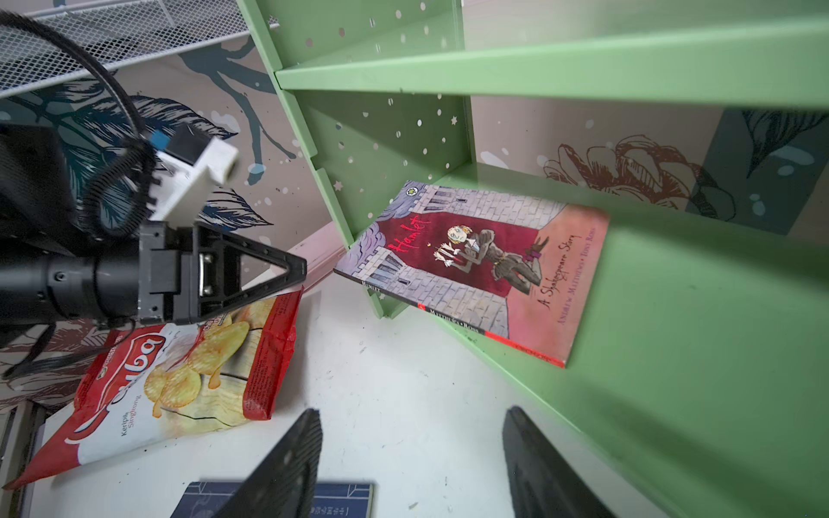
**Question:** How far is the book seen at <488, 257> from the end of the gripper fingers, in centimetres? Use a full sentence.
**Answer:** Distance from the claw tips to the book seen at <488, 257> is estimated at 15.4 centimetres.

**Question:** After going 8 centimetres forward, am I still short of the red crisp bag seen at <177, 374>?
**Answer:** yes

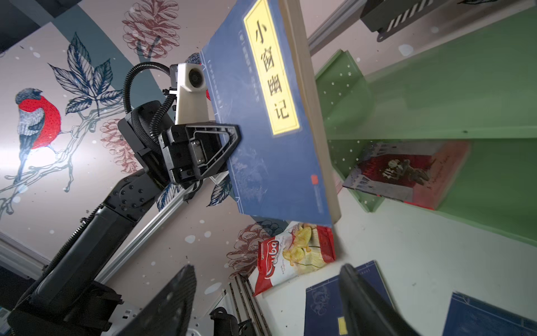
**Question:** How far is the navy book seen at <256, 60> from the end of the gripper fingers, in centimetres? Use a full sentence.
**Answer:** Distance from the claw tips to the navy book seen at <256, 60> is estimated at 15.1 centimetres.

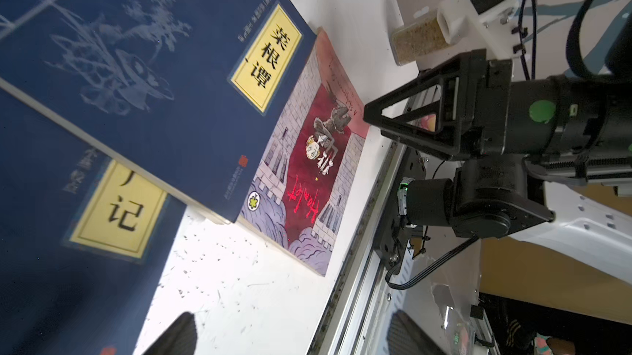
**Question:** How far is the navy book seen at <60, 228> from the end of the gripper fingers, in centimetres? Use a full sentence.
**Answer:** Distance from the claw tips to the navy book seen at <60, 228> is estimated at 10.6 centimetres.

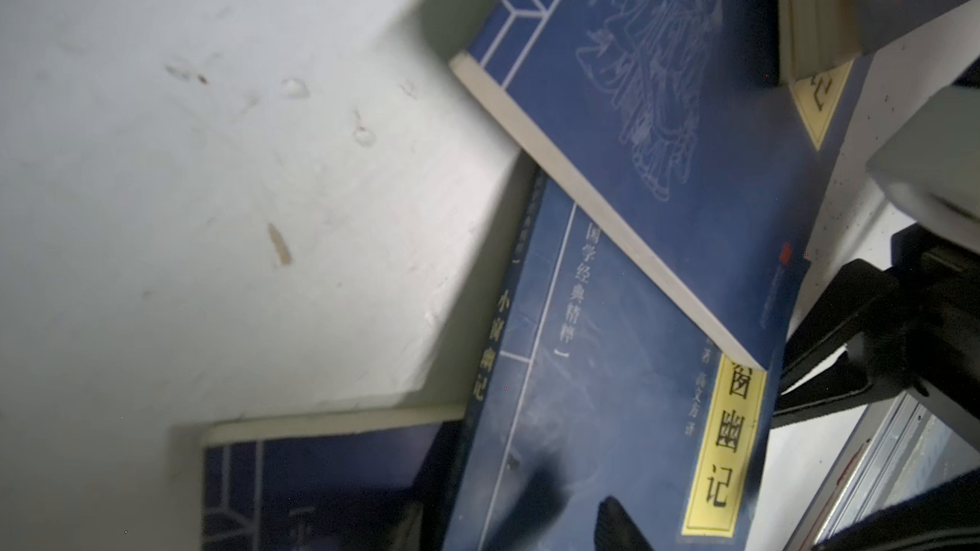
**Question:** How far is the book seen at <622, 68> from the end of the gripper fingers, in centimetres? Use a full sentence.
**Answer:** Distance from the claw tips to the book seen at <622, 68> is estimated at 10.5 centimetres.

